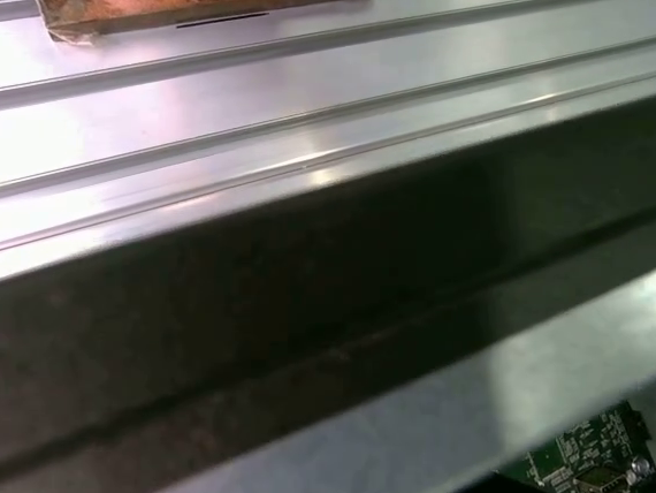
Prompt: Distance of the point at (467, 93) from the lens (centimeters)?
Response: about 24.1cm

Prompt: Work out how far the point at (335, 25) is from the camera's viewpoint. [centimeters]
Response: about 23.0cm

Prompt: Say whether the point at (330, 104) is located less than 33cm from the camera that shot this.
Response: yep

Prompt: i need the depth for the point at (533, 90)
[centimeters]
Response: about 25.3cm

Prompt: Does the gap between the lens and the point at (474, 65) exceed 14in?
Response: nope

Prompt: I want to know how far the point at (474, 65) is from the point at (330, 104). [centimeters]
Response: about 8.6cm

